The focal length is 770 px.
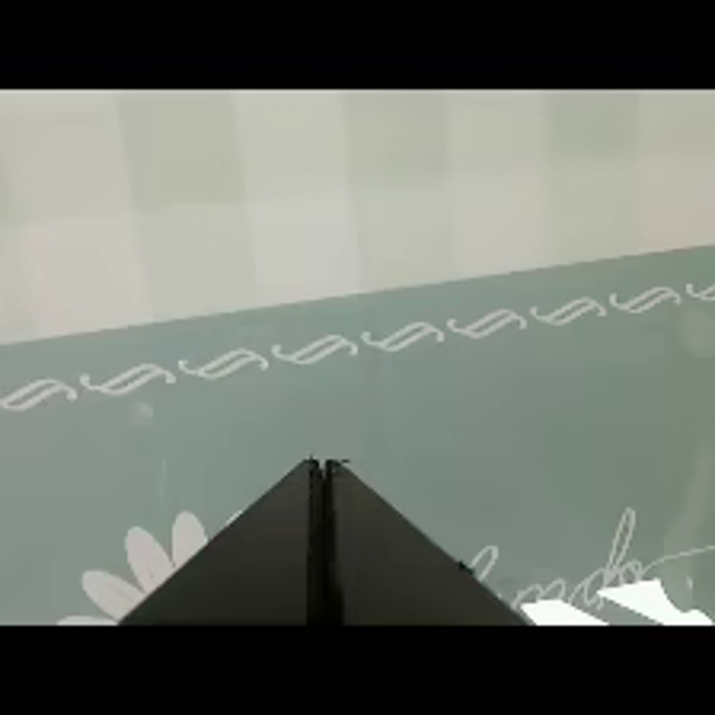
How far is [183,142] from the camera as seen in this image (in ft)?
0.875

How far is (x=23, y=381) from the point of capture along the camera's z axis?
270 millimetres

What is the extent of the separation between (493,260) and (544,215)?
27mm

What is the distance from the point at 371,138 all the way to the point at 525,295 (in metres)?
0.087

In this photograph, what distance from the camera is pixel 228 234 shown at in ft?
0.905

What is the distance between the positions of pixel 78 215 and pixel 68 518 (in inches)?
4.32

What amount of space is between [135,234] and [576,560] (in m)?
0.225

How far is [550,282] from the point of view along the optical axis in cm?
30.7

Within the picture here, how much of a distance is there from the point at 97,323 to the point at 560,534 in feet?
0.680

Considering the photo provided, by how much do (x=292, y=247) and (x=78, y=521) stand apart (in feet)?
0.421

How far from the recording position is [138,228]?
0.883 feet

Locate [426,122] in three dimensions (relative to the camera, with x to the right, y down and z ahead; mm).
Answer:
(34, -92, 283)

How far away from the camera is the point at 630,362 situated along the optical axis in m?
0.320

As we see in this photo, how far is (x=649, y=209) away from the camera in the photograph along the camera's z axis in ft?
1.015

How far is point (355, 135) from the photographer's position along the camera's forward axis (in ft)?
0.915

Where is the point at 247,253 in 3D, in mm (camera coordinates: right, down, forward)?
(-31, -42, 279)

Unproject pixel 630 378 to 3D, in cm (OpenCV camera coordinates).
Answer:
(12.5, 0.3, 32.2)

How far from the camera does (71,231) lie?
0.264 m
